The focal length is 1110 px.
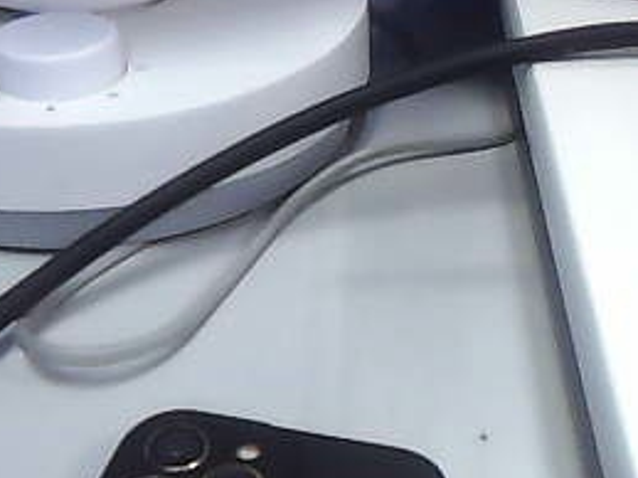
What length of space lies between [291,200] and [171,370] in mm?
88

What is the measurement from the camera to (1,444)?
0.26 metres

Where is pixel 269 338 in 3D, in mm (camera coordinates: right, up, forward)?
(-13, -27, 300)

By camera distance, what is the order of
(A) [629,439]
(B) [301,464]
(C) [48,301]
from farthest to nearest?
(C) [48,301], (B) [301,464], (A) [629,439]

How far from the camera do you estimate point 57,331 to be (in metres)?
0.30

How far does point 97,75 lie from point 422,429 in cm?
13.9

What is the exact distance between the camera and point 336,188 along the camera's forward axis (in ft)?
1.20

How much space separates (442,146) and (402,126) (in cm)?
2.2

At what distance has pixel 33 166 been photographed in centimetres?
32.1

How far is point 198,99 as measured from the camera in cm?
32.4

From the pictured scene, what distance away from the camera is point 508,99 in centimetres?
41.4

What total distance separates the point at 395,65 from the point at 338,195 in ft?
0.25

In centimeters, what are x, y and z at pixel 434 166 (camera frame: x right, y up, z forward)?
(3.9, 2.4, 37.7)

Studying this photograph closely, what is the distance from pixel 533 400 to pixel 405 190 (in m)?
0.10

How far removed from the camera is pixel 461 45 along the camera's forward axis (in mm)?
429

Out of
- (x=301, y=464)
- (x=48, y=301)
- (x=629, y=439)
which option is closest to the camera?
(x=629, y=439)

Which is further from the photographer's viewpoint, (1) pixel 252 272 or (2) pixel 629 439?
(1) pixel 252 272

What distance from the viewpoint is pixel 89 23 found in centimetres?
33.4

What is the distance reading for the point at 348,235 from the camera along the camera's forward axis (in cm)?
34.2

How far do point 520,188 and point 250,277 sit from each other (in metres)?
0.10

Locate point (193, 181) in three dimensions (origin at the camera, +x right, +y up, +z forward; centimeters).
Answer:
(-3.5, 1.6, 31.5)

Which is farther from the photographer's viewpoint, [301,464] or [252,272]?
[252,272]
